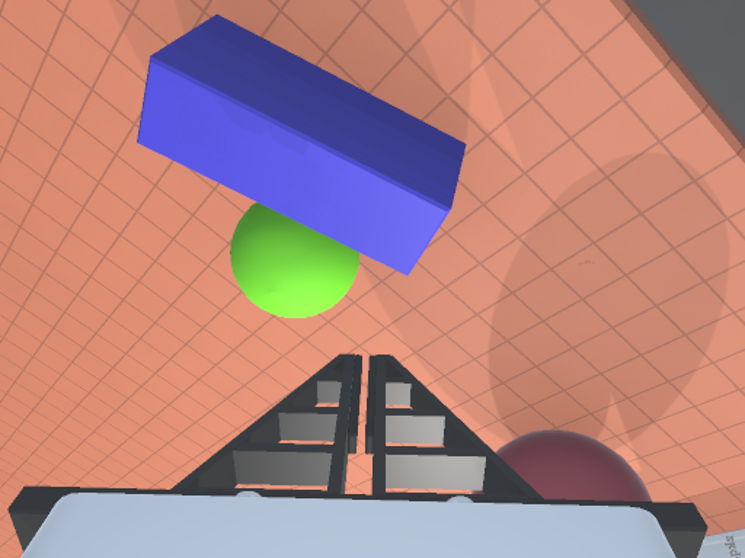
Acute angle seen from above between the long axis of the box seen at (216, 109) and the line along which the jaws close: 23 deg
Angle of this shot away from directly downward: 41 deg
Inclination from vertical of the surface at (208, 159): 90 deg
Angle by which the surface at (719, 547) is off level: 90 deg
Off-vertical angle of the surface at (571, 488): 13 deg
